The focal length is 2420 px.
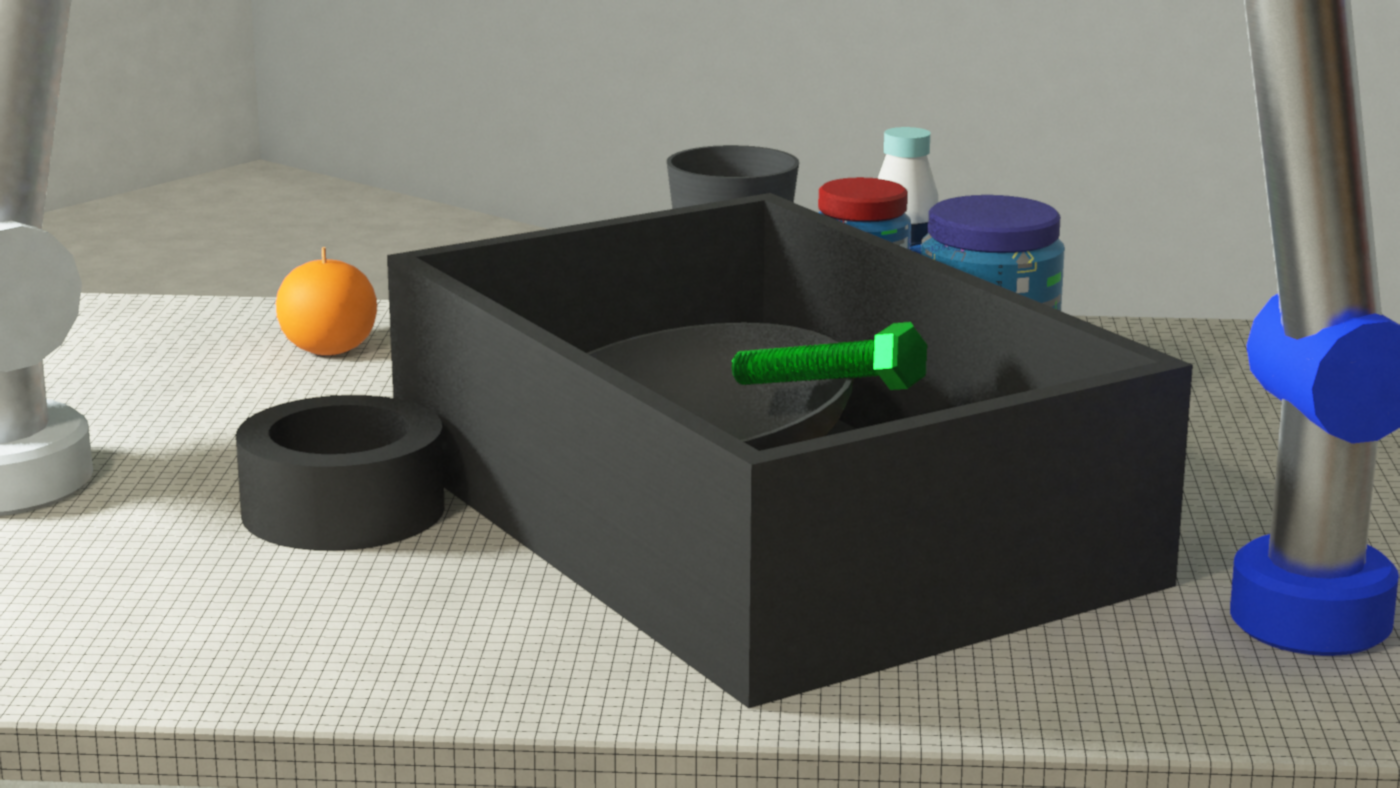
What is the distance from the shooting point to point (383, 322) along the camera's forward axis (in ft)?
5.381

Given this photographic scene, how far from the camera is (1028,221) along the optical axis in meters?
1.376

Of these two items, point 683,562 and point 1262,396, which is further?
point 1262,396

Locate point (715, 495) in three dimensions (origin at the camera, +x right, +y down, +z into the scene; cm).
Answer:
(0.7, 4.6, 109.9)

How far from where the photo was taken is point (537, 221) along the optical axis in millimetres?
4861

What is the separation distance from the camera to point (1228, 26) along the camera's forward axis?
3.770m

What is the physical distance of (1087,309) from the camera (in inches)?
160.40

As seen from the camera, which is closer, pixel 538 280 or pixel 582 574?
pixel 582 574

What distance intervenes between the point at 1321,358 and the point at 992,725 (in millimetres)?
226

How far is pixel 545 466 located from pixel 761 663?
0.644ft

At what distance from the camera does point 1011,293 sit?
1.305m

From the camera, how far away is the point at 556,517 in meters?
1.243

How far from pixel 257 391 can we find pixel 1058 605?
1.842 feet

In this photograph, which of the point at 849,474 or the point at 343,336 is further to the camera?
the point at 343,336

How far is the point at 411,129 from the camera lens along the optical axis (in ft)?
16.497

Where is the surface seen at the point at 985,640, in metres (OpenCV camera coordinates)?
(0.139, 0.120, 1.175)

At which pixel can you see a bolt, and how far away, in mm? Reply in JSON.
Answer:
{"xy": [840, 360], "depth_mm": 1309}

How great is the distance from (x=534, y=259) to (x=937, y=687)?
1.344ft
